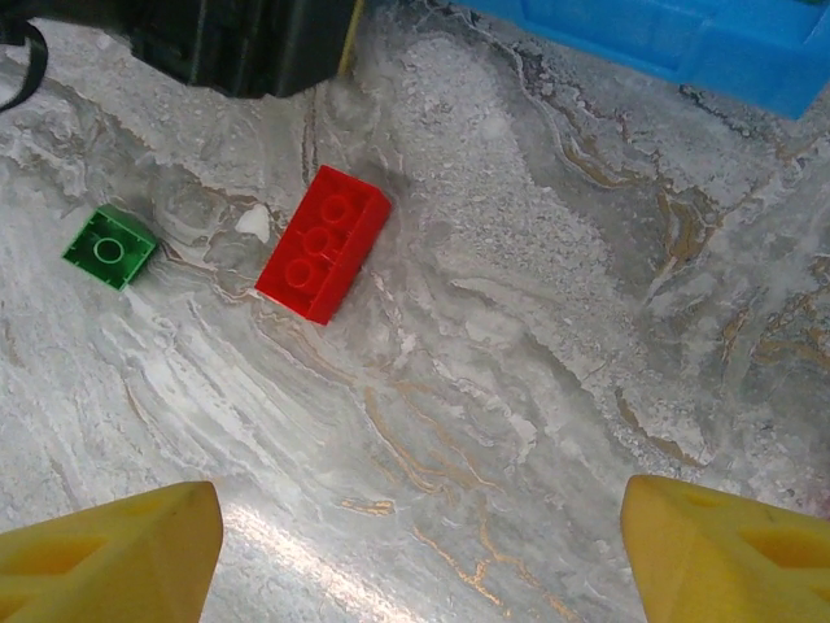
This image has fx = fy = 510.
Question: Give the up/down error between the gripper's forward axis and the red brick near (323, 244), measured in the wrist camera view. Answer in cm.
Answer: 0.3 cm up.

Question: From the tips of the fingers, how far forward along the approach axis is the small green brick near (110, 247)? Answer in cm.
Answer: 18.1 cm.

Question: Is the small green brick near (110, 247) right of the gripper or left of it?
Answer: Left.

Question: sideways move needed to align with the red brick near (323, 244)? Answer in cm.
Answer: 4.2 cm to the left.

